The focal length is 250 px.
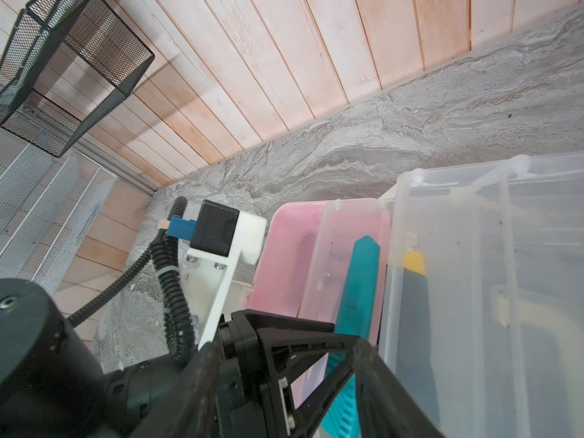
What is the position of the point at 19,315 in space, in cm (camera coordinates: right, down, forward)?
(-10.1, 3.4, 8.7)

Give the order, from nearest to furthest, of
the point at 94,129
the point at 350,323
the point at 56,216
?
the point at 350,323
the point at 56,216
the point at 94,129

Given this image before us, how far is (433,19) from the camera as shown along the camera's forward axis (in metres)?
0.380

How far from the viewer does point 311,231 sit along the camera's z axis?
38.1 cm

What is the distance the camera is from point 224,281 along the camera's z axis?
0.498ft

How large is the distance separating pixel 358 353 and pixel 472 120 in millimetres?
360

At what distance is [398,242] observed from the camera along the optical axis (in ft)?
0.584

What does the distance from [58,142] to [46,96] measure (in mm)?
144

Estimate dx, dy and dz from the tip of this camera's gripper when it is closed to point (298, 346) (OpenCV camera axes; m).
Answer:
(0.009, 0.025, 0.059)

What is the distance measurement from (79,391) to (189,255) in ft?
0.245

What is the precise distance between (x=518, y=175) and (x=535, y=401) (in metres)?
0.169

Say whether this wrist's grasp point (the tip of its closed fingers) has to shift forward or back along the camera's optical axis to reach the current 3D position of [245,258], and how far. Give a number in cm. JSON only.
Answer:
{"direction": "forward", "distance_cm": 6.8}

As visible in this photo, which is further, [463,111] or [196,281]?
[463,111]

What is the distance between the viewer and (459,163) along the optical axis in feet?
1.029

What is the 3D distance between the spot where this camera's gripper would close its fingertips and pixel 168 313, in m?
0.084

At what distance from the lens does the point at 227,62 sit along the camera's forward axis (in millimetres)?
468

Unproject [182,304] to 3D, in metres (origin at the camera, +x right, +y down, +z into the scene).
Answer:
(-0.064, 0.046, 0.140)

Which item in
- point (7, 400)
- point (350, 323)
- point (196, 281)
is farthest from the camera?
point (350, 323)

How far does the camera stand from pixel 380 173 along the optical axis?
36.7 cm

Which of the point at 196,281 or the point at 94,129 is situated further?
the point at 94,129

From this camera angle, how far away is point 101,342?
0.568m

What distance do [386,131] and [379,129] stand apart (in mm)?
14

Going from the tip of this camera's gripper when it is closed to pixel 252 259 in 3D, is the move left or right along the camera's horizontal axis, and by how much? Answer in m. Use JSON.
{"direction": "left", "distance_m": 0.022}

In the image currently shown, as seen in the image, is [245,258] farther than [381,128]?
No

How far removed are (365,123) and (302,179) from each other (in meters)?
0.141

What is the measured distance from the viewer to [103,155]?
711mm

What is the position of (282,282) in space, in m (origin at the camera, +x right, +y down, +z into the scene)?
(-0.015, 0.084, 0.345)
